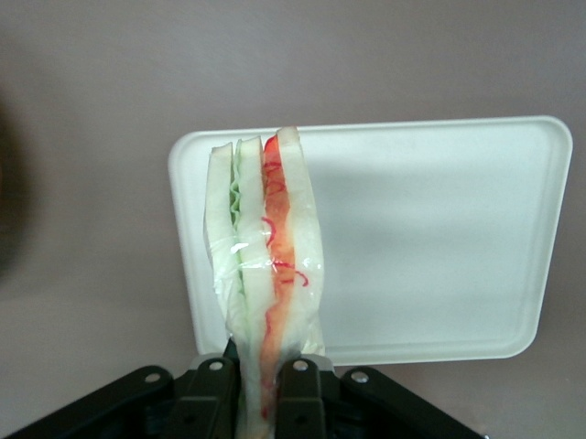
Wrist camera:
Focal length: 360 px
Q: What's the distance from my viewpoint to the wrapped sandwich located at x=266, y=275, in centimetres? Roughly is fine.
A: Its depth is about 14cm.
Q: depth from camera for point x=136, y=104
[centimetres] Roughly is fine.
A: I'd say 33cm.
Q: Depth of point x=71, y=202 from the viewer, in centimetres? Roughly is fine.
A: Around 35cm.
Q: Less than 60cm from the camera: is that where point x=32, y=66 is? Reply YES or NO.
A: YES
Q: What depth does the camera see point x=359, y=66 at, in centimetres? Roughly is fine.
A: Maybe 32cm.
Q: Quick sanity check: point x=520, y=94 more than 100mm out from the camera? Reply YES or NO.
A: YES
